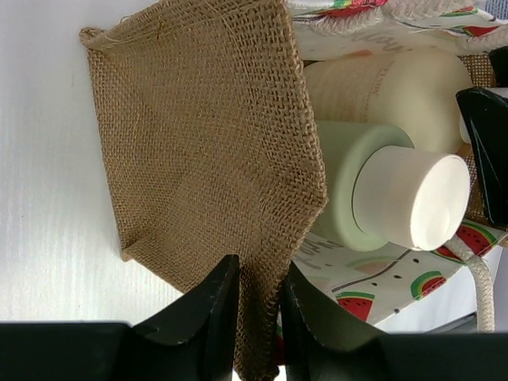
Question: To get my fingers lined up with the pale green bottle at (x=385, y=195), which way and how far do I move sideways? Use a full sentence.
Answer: The left/right displacement of the pale green bottle at (x=385, y=195) relative to the tool tip is 5.8 centimeters to the right.

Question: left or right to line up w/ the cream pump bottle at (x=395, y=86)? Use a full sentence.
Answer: Compared with the jaws, the cream pump bottle at (x=395, y=86) is off to the right.

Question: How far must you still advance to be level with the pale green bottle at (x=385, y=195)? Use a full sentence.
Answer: Along the gripper's pointing direction, the pale green bottle at (x=385, y=195) lies ahead of the fingertips by 2.9 centimeters.

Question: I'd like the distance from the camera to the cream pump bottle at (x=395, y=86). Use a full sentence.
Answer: From where the picture was taken, the cream pump bottle at (x=395, y=86) is about 19.5 centimeters away.

